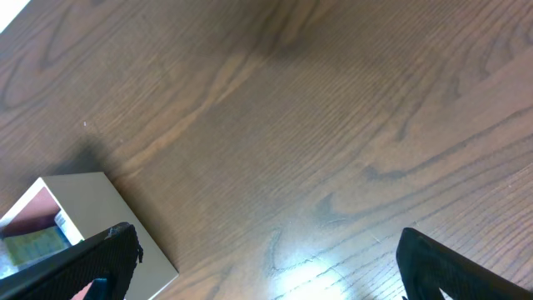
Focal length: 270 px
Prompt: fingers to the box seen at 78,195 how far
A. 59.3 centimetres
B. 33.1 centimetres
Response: B

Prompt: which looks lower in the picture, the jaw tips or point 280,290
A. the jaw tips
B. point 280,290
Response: B

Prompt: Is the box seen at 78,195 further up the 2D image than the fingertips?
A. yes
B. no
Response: A

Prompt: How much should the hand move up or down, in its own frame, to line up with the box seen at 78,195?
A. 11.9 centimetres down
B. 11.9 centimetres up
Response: A

